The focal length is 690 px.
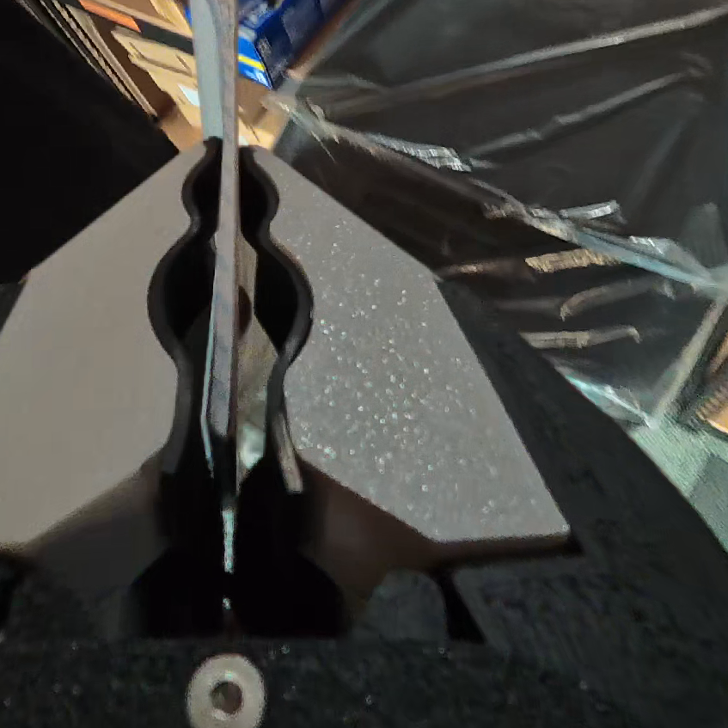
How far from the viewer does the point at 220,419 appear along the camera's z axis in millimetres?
119

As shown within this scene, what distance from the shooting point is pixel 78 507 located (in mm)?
67

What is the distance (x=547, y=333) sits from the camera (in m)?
0.735

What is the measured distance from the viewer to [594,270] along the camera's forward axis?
72.8cm

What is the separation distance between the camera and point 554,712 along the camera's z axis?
0.191 ft

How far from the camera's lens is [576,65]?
75.7 centimetres

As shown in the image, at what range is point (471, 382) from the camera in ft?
0.281

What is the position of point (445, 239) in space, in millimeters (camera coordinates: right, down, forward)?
(84, -144, 773)

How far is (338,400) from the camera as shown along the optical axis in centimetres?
8.1

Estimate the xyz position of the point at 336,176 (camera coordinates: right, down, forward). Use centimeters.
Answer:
(-3.5, -22.9, 80.9)

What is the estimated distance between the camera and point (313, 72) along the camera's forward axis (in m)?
0.817
